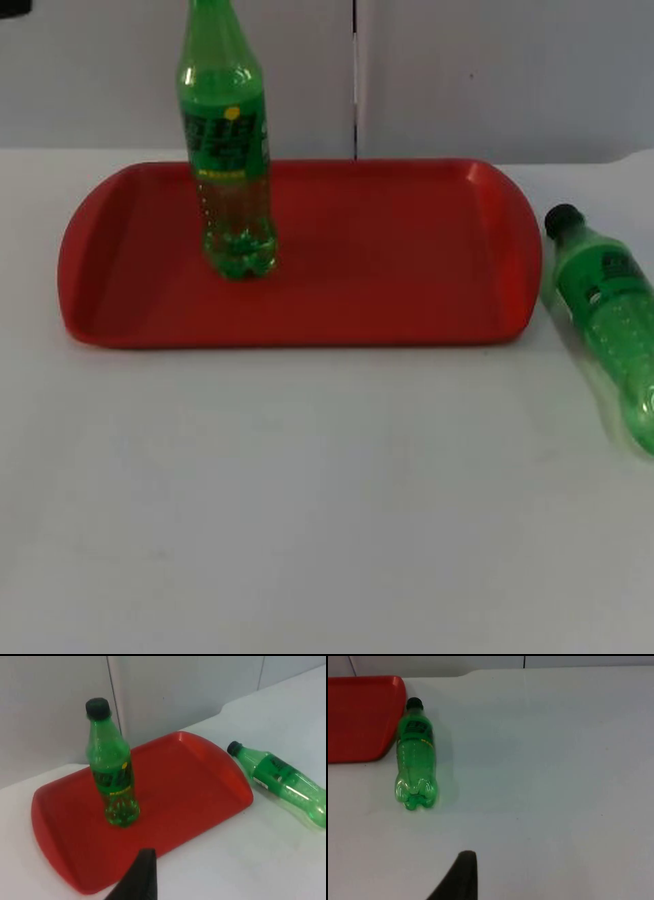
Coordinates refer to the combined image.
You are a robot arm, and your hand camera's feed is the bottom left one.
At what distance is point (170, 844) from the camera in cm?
52.2

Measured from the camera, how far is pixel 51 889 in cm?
48.1

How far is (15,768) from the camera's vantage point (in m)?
0.612

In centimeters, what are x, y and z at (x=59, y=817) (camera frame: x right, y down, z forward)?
(-19.0, 6.2, 56.9)

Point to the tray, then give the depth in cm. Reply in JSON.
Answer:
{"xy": [193, 783], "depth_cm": 61.9}

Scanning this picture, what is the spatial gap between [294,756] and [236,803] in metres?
0.194

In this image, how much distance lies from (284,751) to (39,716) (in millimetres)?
501

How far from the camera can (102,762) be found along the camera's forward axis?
429mm

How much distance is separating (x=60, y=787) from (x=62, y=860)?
177 millimetres

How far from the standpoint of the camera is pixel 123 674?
0.591 m

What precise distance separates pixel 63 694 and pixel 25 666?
79mm

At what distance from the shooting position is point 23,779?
639 millimetres

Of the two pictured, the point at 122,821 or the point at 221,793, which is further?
the point at 221,793

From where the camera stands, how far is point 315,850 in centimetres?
51.5

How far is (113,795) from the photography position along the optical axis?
1.570ft

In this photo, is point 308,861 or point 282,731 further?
point 282,731

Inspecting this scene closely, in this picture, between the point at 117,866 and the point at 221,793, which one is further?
the point at 221,793

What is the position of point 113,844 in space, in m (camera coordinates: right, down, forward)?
(-0.087, 0.103, 0.527)
